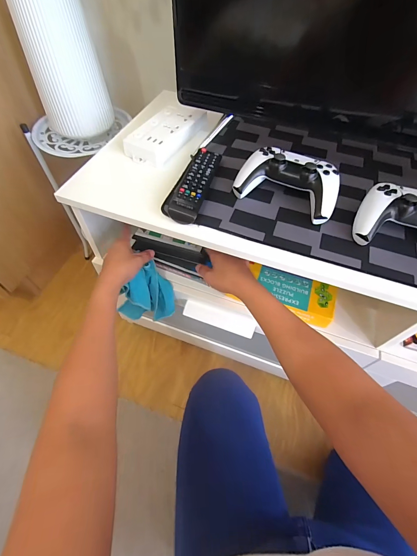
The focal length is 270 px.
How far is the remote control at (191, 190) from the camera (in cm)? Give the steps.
Edge pixels: (208, 150), (174, 221)
Actual span parallel to the image plane ≈ 12.7 cm
Apparent span = √((208 − 174)² + (221 − 150)²) = 79 px
Depth = focal length × actual span ÷ apparent span = 270 × 12.7 ÷ 79 = 43.4 cm
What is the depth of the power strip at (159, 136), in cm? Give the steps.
Edge pixels: (134, 161), (188, 109)
Actual span parallel to the image plane ≈ 14.3 cm
Apparent span = √((188 − 134)² + (161 − 109)²) = 75 px
Depth = focal length × actual span ÷ apparent span = 270 × 14.3 ÷ 75 = 51.5 cm
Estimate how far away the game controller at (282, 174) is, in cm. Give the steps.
Edge pixels: (241, 166), (337, 199)
Actual span parallel to the image plane ≈ 15.9 cm
Apparent span = √((337 − 241)² + (199 − 166)²) = 102 px
Depth = focal length × actual span ÷ apparent span = 270 × 15.9 ÷ 102 = 42.1 cm
